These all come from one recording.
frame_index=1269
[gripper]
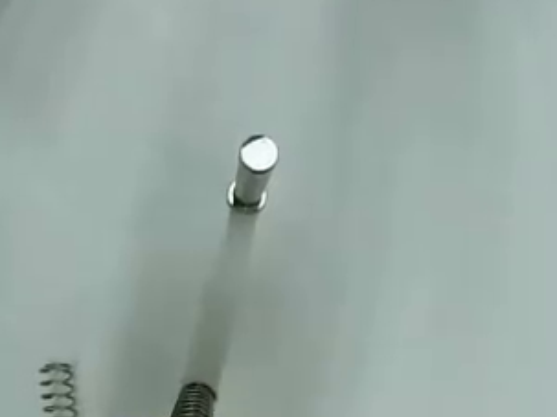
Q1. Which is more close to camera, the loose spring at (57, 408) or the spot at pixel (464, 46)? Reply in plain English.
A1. Closer: the loose spring at (57, 408)

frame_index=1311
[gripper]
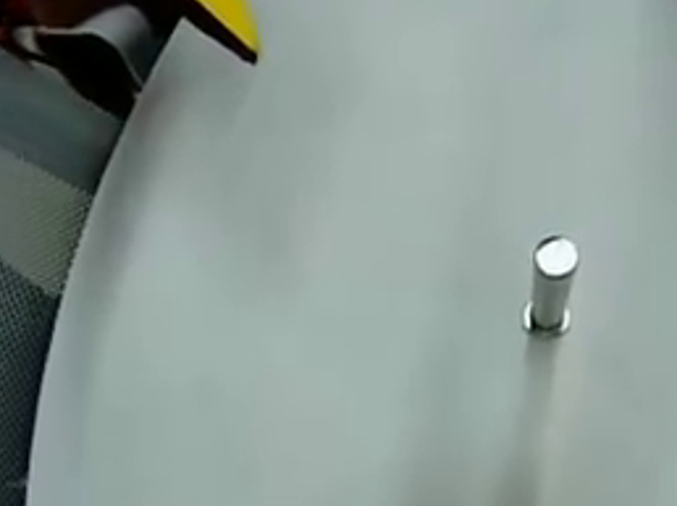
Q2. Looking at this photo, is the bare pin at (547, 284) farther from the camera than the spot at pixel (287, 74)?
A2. no

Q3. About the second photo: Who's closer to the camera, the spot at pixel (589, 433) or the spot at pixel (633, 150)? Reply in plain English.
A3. That would be the spot at pixel (589, 433).

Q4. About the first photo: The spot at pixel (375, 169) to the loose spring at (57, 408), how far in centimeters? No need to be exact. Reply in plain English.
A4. Looks like 18 centimetres.

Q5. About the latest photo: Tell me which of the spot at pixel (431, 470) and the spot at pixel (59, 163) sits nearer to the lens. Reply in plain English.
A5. Should be the spot at pixel (431, 470).

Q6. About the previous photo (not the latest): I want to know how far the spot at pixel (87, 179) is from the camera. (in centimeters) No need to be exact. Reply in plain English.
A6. Estimated at 16 centimetres.

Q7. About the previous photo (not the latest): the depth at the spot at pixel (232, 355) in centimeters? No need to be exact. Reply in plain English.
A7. Maybe 15 centimetres.

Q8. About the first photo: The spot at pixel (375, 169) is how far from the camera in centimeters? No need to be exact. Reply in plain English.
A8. Around 18 centimetres.

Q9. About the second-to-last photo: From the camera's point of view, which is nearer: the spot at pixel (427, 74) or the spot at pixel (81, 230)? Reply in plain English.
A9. That would be the spot at pixel (81, 230).

